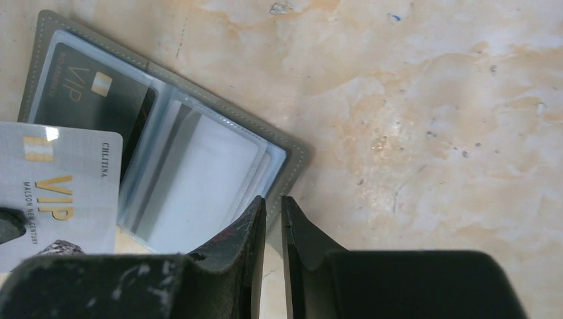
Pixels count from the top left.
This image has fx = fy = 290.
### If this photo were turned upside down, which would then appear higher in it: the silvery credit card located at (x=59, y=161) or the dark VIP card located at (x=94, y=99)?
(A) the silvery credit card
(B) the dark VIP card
(A) the silvery credit card

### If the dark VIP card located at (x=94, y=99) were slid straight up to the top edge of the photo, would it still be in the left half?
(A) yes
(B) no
(A) yes

